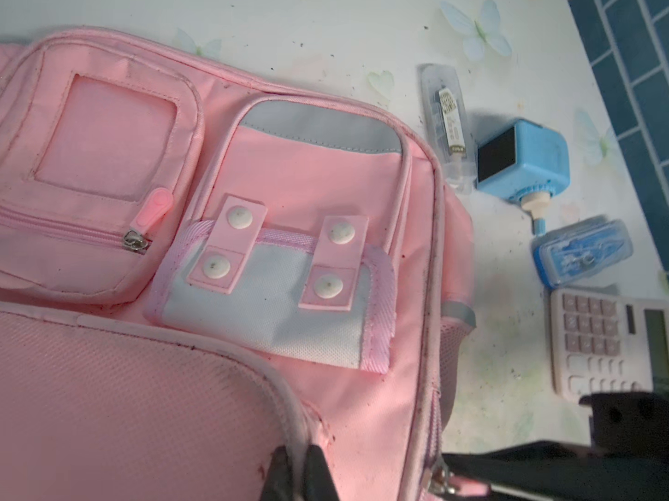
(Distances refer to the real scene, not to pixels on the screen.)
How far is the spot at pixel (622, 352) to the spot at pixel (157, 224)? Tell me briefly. Just about 510 mm.
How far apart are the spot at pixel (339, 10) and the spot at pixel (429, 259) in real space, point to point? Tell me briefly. Looks like 315 mm.
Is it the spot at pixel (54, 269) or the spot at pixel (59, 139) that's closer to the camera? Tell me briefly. The spot at pixel (54, 269), it seems.
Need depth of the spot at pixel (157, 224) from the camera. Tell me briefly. About 190 mm from the camera.
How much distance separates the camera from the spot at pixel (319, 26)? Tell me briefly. Roughly 360 mm from the viewpoint.
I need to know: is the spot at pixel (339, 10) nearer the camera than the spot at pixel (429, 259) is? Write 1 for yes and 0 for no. 0
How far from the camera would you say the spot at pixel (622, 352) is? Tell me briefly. I'd estimate 398 mm.
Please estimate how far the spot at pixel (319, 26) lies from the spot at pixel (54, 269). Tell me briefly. My estimate is 341 mm.
